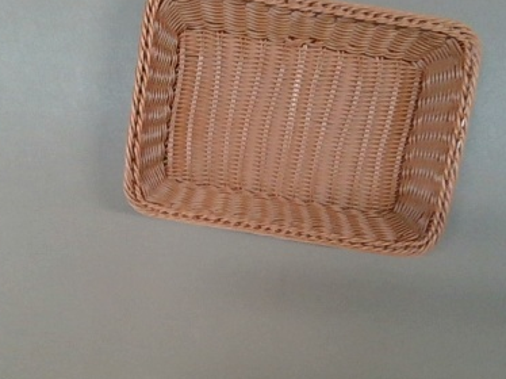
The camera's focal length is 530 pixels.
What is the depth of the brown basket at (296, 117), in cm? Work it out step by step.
Real size ≈ 34.0 cm
Edges: (136, 90), (461, 144)
Apparent size = √((461 − 136)² + (144 − 90)²) = 329 px
Distance = focal length × real size ÷ apparent size = 530 × 34.0 ÷ 329 = 54.8 cm
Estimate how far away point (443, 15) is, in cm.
57.5
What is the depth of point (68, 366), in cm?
65.5
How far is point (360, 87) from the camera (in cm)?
58.8
